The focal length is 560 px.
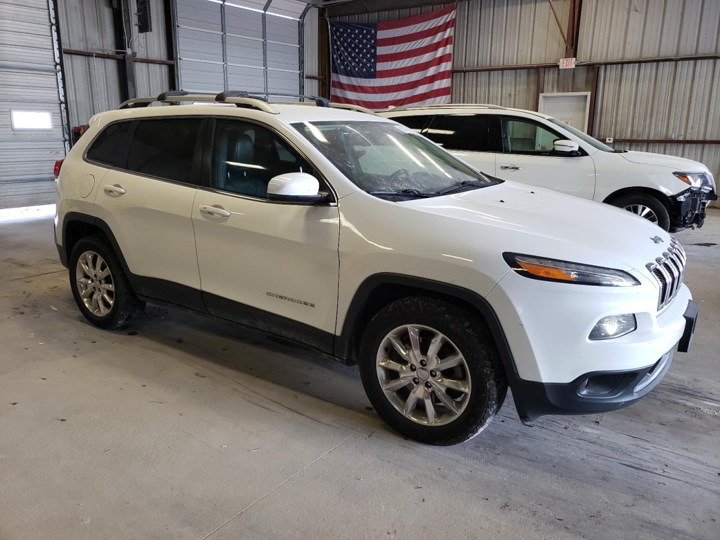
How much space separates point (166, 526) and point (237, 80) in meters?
13.9

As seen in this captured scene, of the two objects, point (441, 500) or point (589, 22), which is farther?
point (589, 22)

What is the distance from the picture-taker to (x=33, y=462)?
260 cm

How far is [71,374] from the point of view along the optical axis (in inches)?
139

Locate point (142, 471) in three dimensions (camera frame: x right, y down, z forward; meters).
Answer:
(-0.99, 0.92, 2.54)

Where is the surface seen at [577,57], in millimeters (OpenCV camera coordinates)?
(4985, -4869, 12805)

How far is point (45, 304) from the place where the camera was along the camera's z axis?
16.2ft

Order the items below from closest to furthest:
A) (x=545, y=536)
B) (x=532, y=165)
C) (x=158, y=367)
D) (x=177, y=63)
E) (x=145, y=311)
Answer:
(x=545, y=536)
(x=158, y=367)
(x=145, y=311)
(x=532, y=165)
(x=177, y=63)

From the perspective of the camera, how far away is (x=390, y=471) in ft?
8.38

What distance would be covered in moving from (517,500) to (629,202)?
18.3 feet

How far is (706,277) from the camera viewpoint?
6.04m

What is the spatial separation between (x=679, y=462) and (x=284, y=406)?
2017 mm

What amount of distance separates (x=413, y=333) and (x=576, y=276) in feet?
2.52

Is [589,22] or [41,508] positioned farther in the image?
[589,22]

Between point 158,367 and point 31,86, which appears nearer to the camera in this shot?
point 158,367

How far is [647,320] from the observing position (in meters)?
2.33

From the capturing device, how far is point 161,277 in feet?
12.1

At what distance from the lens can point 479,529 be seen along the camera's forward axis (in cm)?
219

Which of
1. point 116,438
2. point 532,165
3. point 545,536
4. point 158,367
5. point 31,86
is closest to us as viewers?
point 545,536

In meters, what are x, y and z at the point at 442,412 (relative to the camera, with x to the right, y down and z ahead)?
(0.40, 0.69, 2.72)

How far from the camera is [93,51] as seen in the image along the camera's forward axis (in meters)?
11.7

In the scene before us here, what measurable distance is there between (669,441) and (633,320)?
0.97 metres

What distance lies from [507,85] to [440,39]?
2.19 metres
